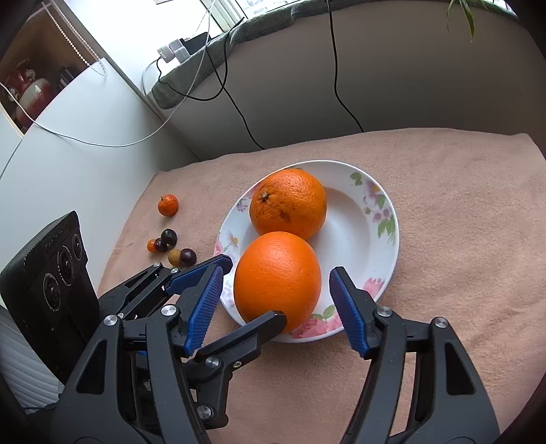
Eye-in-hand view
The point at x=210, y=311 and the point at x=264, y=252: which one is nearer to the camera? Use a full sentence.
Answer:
Of the two, the point at x=210, y=311 and the point at x=264, y=252, the one nearest the camera is the point at x=210, y=311.
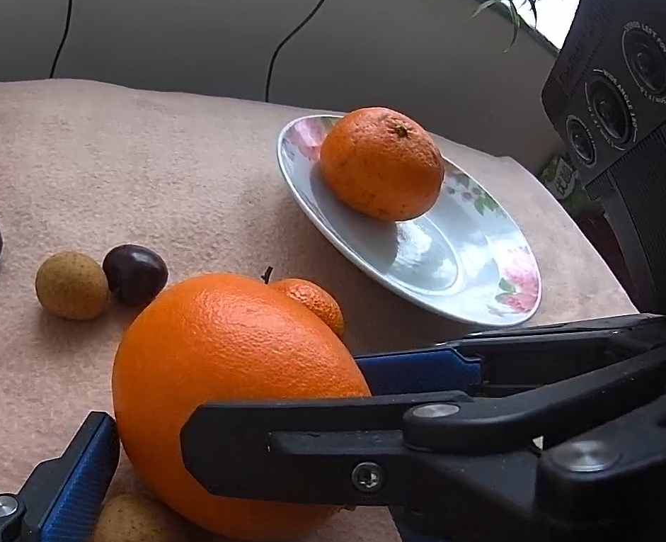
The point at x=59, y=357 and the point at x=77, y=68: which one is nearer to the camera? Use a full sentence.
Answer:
Of the two, the point at x=59, y=357 and the point at x=77, y=68, the one nearest the camera is the point at x=59, y=357.
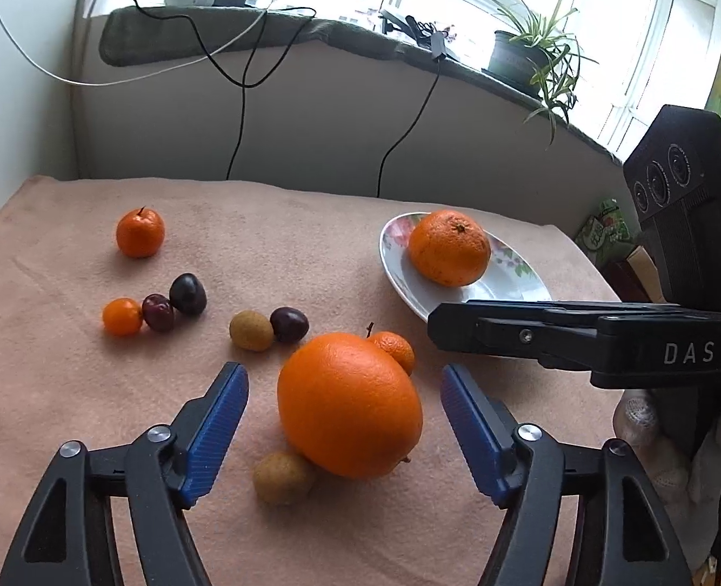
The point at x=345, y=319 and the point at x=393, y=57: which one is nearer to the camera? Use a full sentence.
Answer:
Of the two, the point at x=345, y=319 and the point at x=393, y=57, the one nearest the camera is the point at x=345, y=319.
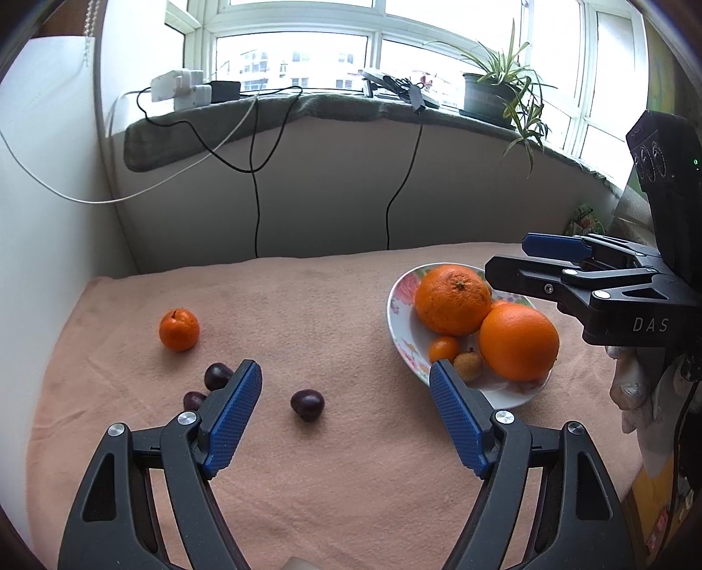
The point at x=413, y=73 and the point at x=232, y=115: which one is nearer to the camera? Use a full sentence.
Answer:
Of the two, the point at x=413, y=73 and the point at x=232, y=115, the one nearest the camera is the point at x=232, y=115.
